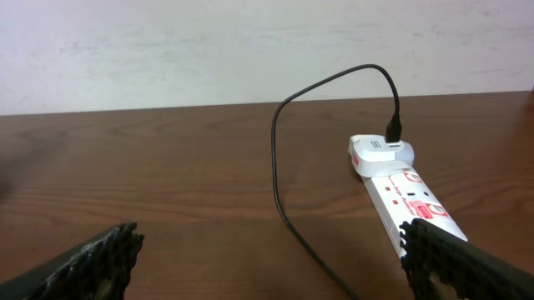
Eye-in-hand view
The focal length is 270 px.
If the gripper were to line up with the socket seen at x=405, y=201, would it shift left or right? Answer in a sentence.
The lateral correction needed for the socket seen at x=405, y=201 is to the right.
how far is the white adapter seen at x=380, y=157 off the gripper centerline, left or right? Answer in a sentence.
The left/right gap between the gripper fingers and the white adapter seen at x=380, y=157 measures 139 mm to the right.
How far off is the white adapter seen at x=380, y=157 from whoever took this picture? Answer in a sentence.
The camera is separated from the white adapter seen at x=380, y=157 by 327 mm.
